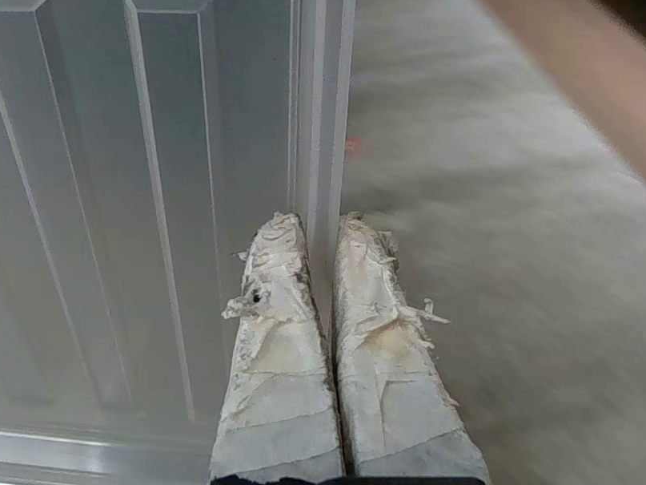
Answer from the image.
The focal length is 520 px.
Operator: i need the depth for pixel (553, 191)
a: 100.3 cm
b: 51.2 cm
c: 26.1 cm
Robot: a
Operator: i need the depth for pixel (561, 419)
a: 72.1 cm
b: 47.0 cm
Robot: a
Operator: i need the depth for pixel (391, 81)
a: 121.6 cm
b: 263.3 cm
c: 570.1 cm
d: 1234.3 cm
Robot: a
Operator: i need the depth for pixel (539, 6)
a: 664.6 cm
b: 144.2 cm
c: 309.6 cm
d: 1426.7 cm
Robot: b
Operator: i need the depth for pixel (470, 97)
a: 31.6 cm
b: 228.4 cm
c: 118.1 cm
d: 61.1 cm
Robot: c
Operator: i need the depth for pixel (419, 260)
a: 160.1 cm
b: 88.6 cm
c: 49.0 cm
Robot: b
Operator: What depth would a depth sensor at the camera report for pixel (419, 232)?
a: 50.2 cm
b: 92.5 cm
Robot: b
